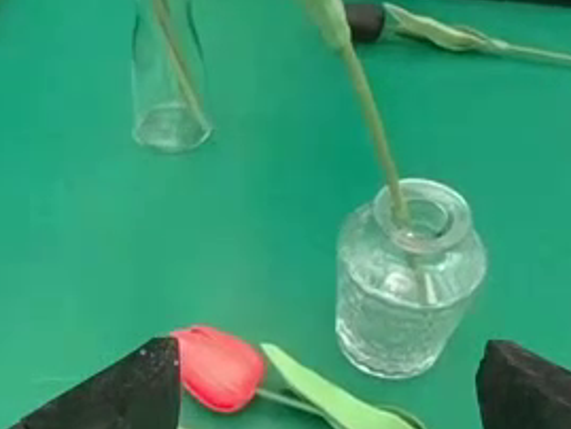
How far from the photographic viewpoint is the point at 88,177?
472 mm

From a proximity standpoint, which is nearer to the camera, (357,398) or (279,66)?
(357,398)

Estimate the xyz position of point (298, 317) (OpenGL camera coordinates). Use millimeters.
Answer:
(7, -60, -398)

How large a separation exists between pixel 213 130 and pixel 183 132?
31 mm

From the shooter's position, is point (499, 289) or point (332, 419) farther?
point (499, 289)

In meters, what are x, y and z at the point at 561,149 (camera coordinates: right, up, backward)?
(0.206, 0.048, -0.518)

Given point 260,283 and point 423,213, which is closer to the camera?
point 423,213

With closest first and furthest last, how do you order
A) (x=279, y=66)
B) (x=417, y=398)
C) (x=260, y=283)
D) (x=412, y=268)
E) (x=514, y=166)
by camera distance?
(x=412, y=268) → (x=417, y=398) → (x=260, y=283) → (x=514, y=166) → (x=279, y=66)

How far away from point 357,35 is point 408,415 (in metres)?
0.36

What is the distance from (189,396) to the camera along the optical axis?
0.260 feet

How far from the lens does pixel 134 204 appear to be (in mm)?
455

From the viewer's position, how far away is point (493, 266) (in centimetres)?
43.3

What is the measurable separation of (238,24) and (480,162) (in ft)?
0.83

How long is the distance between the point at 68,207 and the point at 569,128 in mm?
378

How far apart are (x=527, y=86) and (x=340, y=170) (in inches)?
7.73

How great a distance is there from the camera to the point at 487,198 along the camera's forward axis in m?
0.48

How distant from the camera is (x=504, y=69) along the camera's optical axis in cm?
59.0

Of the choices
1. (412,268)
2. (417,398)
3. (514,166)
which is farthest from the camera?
(514,166)

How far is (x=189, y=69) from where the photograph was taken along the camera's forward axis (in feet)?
1.51

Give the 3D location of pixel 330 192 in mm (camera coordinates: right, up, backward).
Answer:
(30, 15, -474)

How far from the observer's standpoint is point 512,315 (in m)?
0.41

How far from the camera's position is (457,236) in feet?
1.03

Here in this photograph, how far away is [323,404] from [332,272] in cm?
10.5
